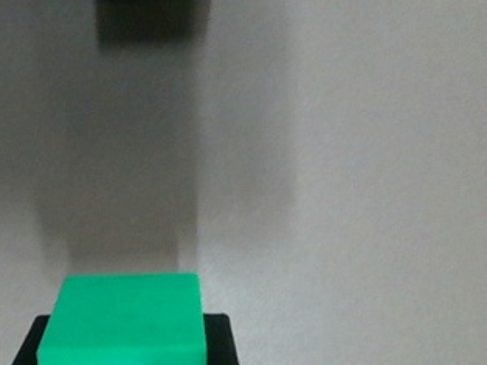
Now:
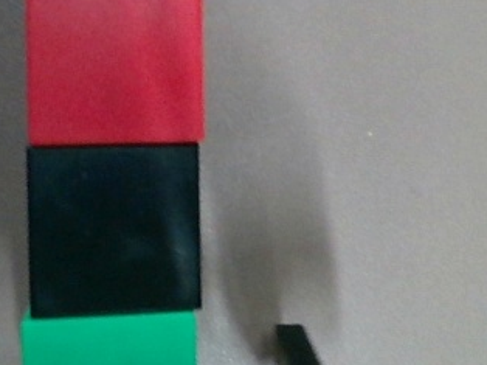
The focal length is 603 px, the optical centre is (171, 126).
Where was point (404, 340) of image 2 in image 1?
[375, 107]
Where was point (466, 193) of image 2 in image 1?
out of view
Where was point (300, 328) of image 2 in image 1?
on the gripper
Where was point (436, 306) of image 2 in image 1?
[407, 85]
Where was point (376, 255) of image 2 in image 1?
[364, 33]
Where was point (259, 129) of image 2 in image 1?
out of view
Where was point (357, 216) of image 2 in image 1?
out of view
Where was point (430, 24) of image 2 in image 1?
out of view
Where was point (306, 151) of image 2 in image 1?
out of view
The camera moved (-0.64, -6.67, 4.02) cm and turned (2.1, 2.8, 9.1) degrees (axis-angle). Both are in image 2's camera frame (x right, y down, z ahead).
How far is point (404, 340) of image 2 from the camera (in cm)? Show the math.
Match in image 1: (375, 107)
Lens distortion: small
With the camera's turn undone = (375, 107) rotated by (-2.1, -2.8, -9.1) degrees = (339, 100)
Parallax in y = 100 - 340 = -240 px
Pixels from centre = 100 - 126 = -26 px
Depth = (focal length · move down - pixels from centre · move ahead) / parallax = (603 · (-6.67) - (-26) · 4.02) / (-240) = (-4022.01 - (-104.52)) / (-240) = -3917.49 / (-240) = 16.3 cm
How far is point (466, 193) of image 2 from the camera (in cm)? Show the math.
Match in image 1: out of view, so can't triangulate
Depth by eye ≈ 16.4 cm
